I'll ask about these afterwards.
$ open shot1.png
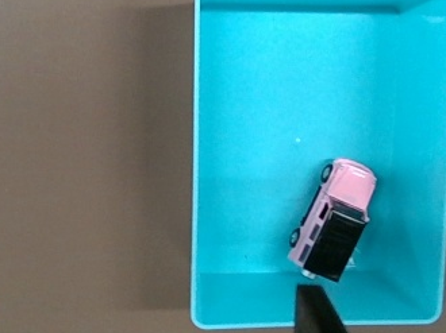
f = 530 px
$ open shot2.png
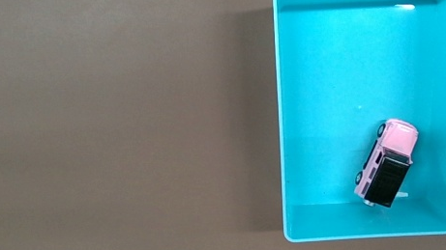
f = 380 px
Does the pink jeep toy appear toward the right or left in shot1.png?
Right.
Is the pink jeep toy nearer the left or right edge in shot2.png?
Right.
